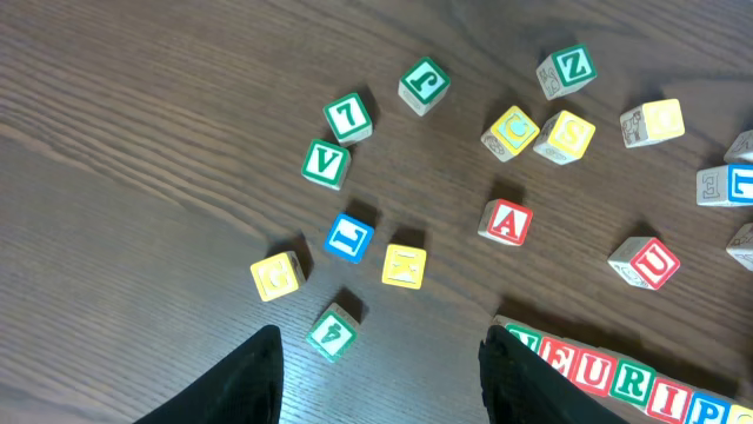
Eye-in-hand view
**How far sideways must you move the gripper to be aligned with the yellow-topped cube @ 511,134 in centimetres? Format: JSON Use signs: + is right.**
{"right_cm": 10.4}

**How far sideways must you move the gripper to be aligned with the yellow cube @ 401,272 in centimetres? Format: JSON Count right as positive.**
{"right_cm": 1.8}

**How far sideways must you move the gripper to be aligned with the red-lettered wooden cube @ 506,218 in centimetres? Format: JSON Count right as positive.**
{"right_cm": 9.9}

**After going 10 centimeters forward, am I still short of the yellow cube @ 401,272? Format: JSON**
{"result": true}

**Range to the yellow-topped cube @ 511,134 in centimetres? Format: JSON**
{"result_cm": 29.9}

